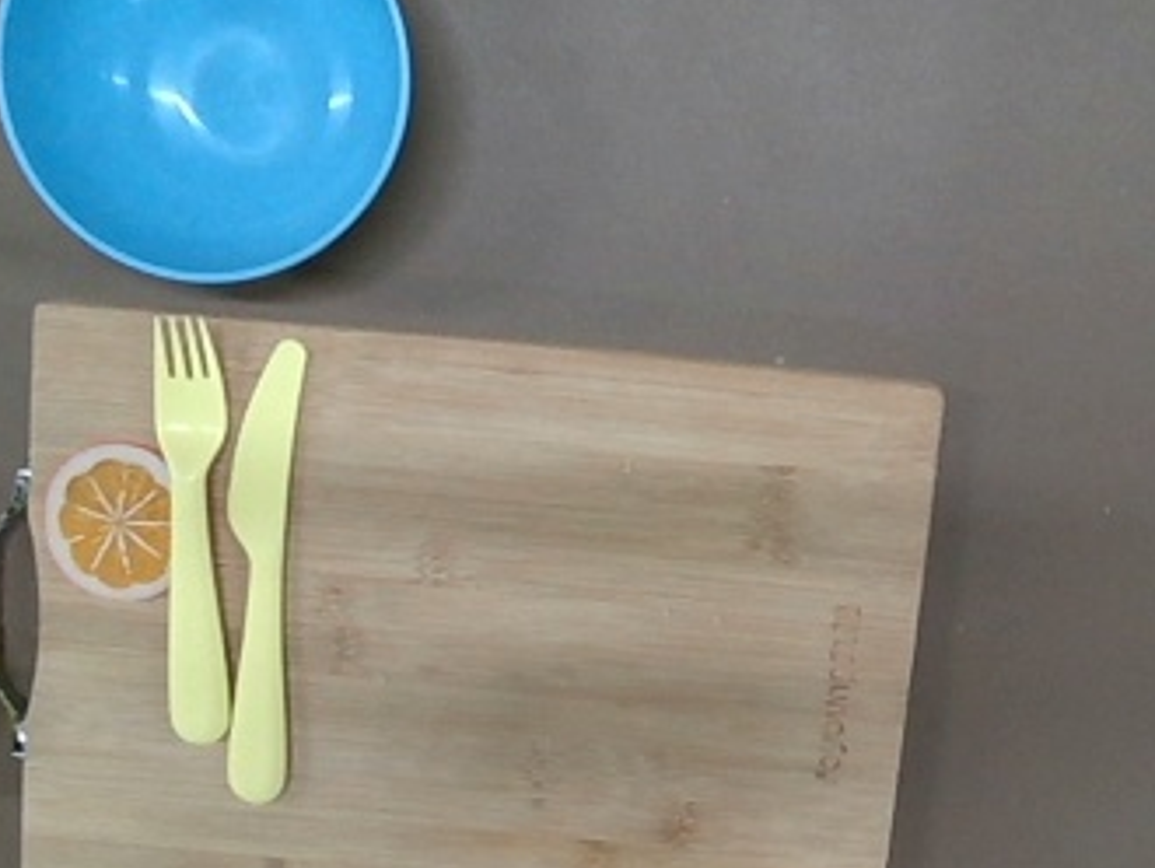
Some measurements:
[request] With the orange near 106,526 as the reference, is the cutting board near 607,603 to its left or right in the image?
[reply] Right.
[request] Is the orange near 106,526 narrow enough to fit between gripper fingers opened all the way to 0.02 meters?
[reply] No.
